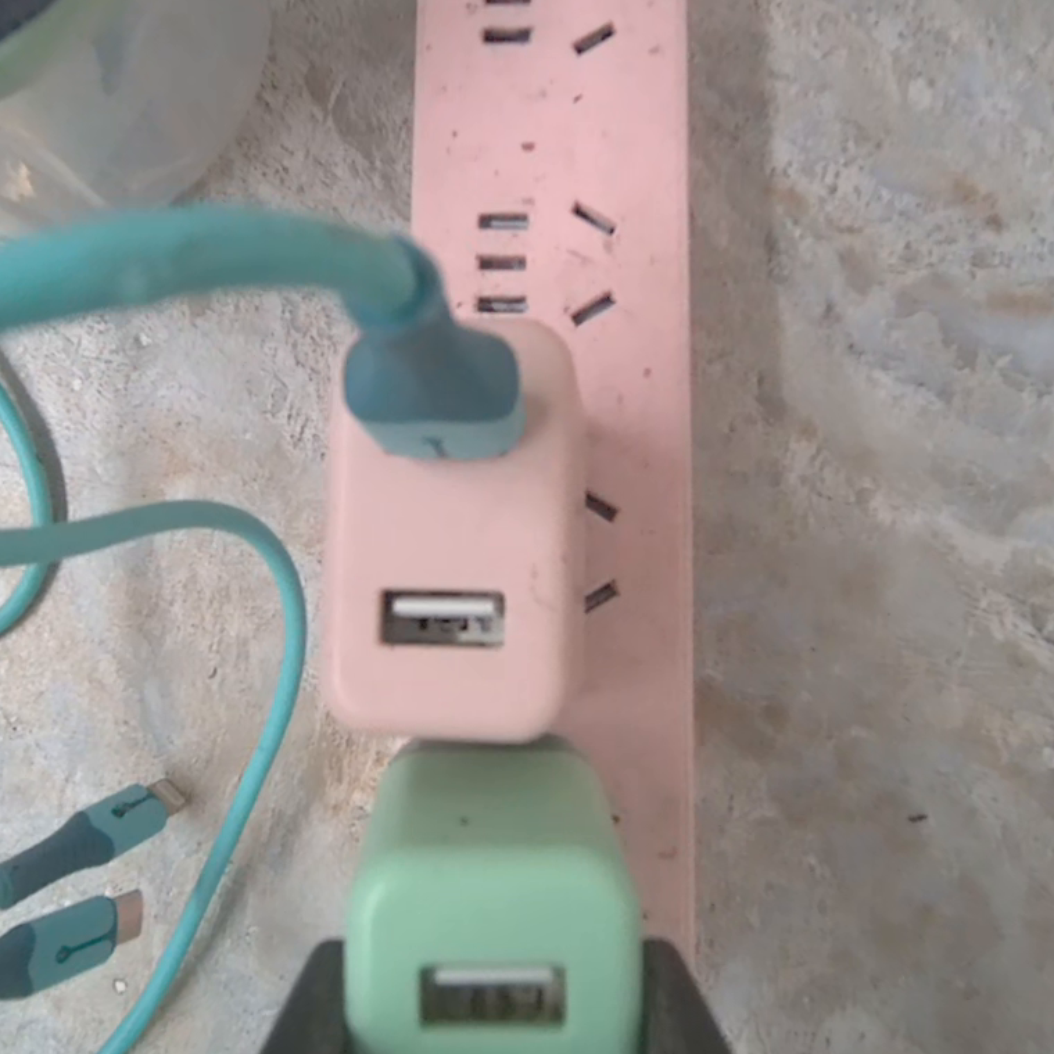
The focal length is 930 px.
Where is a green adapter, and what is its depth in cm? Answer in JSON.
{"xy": [494, 896], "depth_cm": 7.7}
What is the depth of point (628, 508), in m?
0.144
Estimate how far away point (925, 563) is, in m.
0.169
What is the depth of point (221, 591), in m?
0.174
